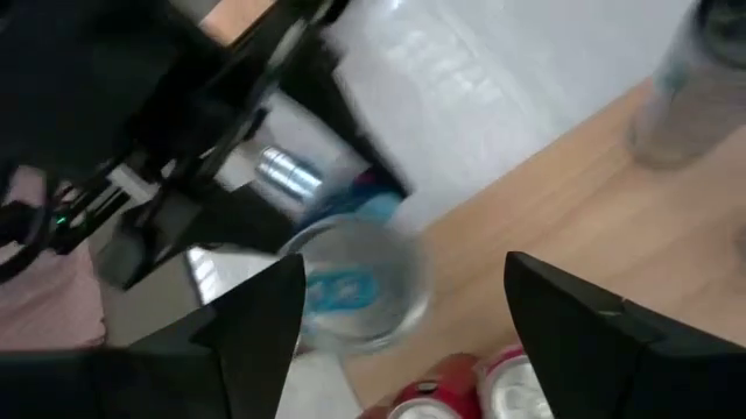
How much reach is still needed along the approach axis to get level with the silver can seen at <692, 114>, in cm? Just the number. 11.4
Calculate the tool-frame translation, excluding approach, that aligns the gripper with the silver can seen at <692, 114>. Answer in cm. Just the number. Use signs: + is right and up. 16.5, 3.3
